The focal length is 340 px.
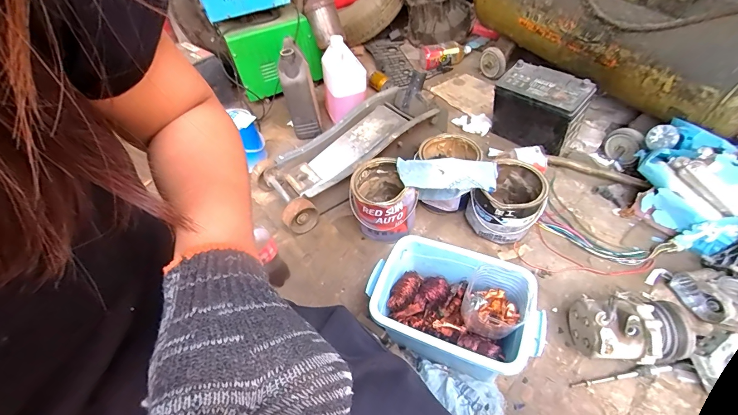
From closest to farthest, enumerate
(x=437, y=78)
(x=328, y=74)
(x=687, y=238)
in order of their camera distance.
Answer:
(x=687, y=238) → (x=328, y=74) → (x=437, y=78)

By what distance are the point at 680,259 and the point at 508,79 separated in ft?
1.909

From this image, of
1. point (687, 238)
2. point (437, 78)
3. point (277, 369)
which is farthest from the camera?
point (437, 78)

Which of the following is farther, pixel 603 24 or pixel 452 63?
pixel 452 63

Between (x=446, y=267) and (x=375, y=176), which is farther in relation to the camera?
(x=375, y=176)

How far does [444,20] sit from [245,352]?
1713mm

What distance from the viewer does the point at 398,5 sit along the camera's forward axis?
154.3 cm

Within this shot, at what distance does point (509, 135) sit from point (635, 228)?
429 millimetres

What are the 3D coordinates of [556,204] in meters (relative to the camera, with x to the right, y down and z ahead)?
(0.486, -0.009, 0.876)

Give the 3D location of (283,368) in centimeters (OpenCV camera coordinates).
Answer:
(-3.4, 6.4, 13.5)

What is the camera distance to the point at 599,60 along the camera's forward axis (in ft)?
2.896

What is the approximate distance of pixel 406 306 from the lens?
2.142 feet

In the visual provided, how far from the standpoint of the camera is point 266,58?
132.1cm

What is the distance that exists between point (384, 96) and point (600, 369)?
0.890 m

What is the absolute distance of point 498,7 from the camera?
1.223 metres

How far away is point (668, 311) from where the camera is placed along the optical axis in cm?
57.8

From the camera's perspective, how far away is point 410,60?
4.939 ft

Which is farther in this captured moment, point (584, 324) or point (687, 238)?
point (687, 238)

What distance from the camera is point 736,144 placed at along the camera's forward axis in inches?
27.93

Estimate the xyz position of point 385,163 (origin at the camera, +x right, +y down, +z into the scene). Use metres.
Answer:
(0.044, -0.114, 0.882)

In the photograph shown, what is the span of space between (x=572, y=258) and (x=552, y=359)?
0.801 ft

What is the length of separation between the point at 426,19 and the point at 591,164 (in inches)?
39.52

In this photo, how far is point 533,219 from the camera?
0.765m
